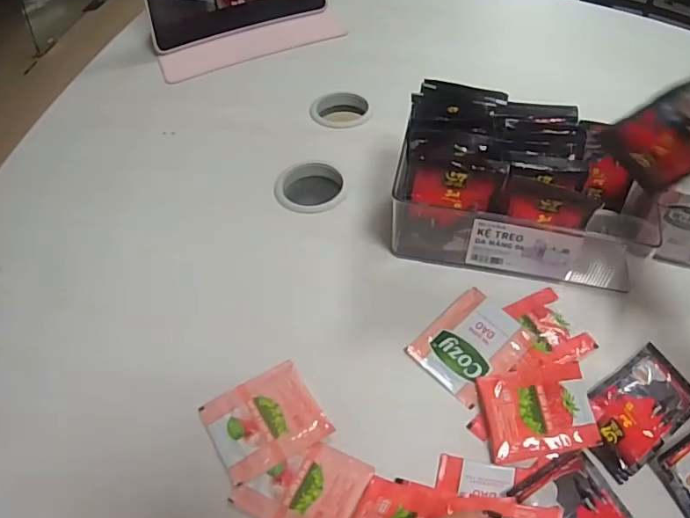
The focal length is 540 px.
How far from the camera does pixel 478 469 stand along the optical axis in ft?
1.047

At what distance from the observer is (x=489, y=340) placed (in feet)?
1.228

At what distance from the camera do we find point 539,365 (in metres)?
0.360

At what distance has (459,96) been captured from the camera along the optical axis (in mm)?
410

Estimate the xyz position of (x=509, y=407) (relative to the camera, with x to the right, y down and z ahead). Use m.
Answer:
(0.109, 0.099, 0.338)

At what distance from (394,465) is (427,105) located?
0.886 feet

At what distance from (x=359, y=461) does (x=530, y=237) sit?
0.666ft

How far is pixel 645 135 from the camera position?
30.7 centimetres

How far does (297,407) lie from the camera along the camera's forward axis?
1.149 feet

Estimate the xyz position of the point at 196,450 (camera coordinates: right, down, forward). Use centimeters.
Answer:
(-10.3, 12.5, 33.7)

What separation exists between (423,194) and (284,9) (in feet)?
1.488

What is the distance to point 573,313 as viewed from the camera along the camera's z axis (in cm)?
39.1

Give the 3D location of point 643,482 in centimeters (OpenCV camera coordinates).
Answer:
(19.9, 15.1, 30.2)

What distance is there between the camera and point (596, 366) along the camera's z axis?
14.00 inches

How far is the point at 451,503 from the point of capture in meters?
0.299
